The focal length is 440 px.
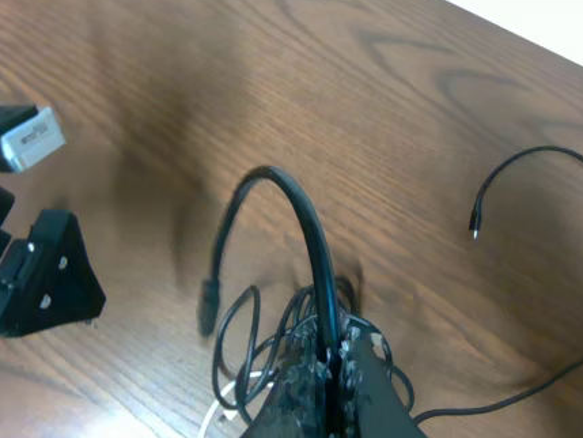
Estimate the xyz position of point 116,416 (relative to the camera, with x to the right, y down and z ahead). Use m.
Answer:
(-0.134, 0.152, 0.349)

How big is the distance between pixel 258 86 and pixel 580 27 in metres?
0.341

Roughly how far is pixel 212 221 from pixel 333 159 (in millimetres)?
128

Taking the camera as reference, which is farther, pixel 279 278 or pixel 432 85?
pixel 432 85

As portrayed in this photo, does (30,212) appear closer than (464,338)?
No

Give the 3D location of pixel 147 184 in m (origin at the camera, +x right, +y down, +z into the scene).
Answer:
(-0.131, -0.032, 0.413)

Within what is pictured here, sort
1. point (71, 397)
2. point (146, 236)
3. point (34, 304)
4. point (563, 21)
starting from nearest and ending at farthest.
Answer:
point (34, 304)
point (71, 397)
point (146, 236)
point (563, 21)

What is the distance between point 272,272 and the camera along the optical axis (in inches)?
15.27

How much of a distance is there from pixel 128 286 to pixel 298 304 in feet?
0.472

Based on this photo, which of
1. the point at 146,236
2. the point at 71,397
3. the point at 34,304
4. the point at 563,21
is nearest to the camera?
the point at 34,304

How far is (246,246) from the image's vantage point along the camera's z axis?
0.395 meters

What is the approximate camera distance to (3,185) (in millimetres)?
409

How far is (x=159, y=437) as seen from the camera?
0.344 meters

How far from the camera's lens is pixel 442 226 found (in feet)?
1.330

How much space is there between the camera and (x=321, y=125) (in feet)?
1.436

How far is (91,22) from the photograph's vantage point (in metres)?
0.472

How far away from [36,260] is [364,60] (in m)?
0.369

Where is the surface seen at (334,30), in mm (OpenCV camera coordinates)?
(48, -206, 478)

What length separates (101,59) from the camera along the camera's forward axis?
0.457 metres

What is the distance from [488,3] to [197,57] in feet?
1.061

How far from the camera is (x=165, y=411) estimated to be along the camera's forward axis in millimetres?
351

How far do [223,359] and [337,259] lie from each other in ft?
0.418

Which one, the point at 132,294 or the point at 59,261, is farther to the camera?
the point at 132,294
